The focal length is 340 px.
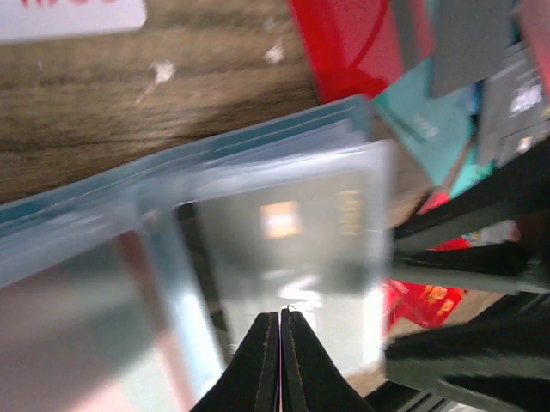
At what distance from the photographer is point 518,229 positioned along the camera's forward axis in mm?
129

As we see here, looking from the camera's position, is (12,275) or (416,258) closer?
(12,275)

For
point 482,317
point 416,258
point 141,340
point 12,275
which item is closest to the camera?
point 12,275

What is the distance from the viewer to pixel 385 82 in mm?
123

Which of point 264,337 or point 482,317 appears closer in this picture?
point 264,337

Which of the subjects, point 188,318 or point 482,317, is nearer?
point 188,318

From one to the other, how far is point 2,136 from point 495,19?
182 millimetres

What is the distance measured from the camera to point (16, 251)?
7.4cm

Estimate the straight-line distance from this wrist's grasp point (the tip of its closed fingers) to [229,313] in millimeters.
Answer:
20

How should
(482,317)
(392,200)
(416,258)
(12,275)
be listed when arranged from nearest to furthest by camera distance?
(12,275), (416,258), (392,200), (482,317)

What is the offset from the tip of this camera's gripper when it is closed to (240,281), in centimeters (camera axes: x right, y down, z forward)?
(-1.2, -1.3, 0.7)

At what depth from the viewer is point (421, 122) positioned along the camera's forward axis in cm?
14.3

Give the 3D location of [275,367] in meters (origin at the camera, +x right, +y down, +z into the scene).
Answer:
(-0.001, 0.031, 0.066)

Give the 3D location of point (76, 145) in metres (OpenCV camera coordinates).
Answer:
(-0.047, -0.015, 0.078)

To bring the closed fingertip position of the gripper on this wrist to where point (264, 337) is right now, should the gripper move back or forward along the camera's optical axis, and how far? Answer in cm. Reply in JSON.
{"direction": "back", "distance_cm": 2.0}

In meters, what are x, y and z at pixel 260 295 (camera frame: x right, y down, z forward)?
(-0.006, 0.027, 0.105)

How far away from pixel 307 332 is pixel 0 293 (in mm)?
71

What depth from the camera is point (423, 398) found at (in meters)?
0.280

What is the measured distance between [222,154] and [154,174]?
0.019 meters

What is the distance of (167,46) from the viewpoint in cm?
8.1

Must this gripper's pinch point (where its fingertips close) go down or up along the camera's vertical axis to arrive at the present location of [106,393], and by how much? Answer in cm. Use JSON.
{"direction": "down", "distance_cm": 2.1}

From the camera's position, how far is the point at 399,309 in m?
0.193

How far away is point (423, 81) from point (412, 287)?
0.370ft

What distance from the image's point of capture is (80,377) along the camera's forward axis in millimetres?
94

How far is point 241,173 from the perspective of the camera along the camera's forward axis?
8.7cm

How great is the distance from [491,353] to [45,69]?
116 millimetres

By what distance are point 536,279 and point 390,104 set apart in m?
0.086
